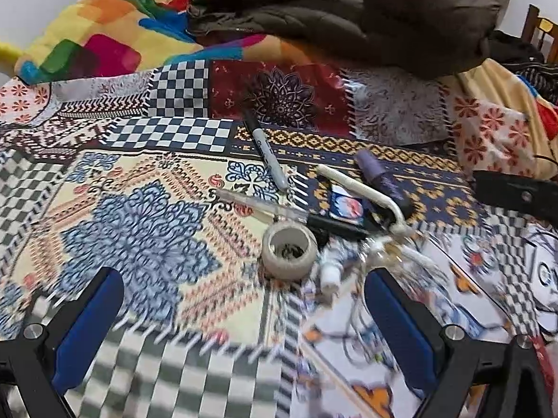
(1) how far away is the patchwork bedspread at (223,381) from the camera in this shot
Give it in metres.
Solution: That's 0.147 m.
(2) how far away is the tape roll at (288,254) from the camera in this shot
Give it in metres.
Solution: That's 0.201 m.
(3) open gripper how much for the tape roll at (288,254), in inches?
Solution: Maybe 1.4 in.
